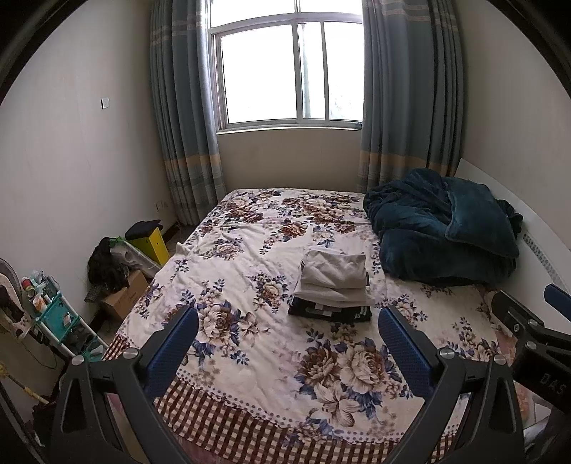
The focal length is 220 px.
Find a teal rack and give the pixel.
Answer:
[54,314]

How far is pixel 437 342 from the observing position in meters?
0.629

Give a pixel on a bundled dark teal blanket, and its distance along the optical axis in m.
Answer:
(443,232), 0.763 m

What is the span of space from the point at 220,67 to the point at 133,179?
1.296 metres

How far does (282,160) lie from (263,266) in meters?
1.107

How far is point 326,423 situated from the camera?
0.467 metres

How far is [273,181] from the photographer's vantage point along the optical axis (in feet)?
6.247

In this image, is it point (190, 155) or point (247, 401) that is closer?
point (247, 401)

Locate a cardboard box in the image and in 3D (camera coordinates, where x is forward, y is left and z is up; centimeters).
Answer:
(123, 294), at (125.7, 118.3, -35.2)

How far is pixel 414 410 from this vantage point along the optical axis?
0.443m

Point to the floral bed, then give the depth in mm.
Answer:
[250, 271], 1006 mm

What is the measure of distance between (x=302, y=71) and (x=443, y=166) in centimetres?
138.1

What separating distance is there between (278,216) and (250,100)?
1.192 metres

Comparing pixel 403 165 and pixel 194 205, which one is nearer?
pixel 403 165

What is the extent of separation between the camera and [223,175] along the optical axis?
6.398 feet

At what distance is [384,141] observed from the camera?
1.391 meters

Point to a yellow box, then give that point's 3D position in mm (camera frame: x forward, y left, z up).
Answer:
[152, 243], at (1588, 1109, 31)

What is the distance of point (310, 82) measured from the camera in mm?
1421

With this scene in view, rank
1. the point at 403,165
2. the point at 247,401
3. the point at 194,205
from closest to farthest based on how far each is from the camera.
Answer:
the point at 247,401 < the point at 403,165 < the point at 194,205

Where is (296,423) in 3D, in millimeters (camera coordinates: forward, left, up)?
(473, -33, -503)

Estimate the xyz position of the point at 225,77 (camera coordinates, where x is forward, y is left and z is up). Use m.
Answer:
(1.506, 0.551, 1.551)

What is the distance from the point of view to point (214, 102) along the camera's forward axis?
5.186 feet
